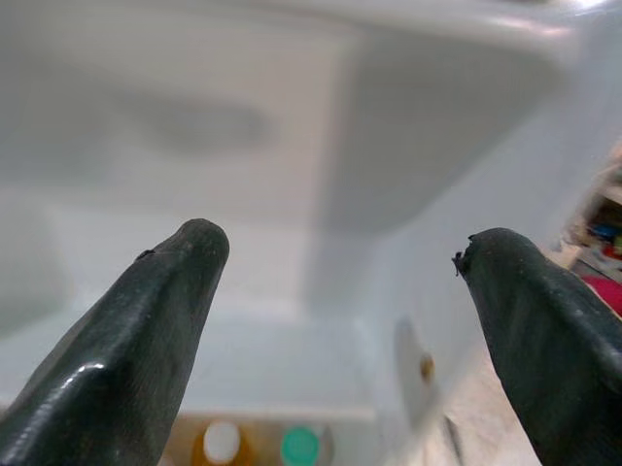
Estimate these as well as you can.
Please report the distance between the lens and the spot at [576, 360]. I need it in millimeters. approx. 61 millimeters
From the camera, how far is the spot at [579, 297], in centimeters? approx. 6.7 centimeters
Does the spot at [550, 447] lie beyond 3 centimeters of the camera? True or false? true
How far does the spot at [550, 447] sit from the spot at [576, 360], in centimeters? approx. 1.9 centimeters
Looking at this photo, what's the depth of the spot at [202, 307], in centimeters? approx. 8.5 centimeters
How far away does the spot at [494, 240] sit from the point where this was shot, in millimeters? approx. 92 millimeters
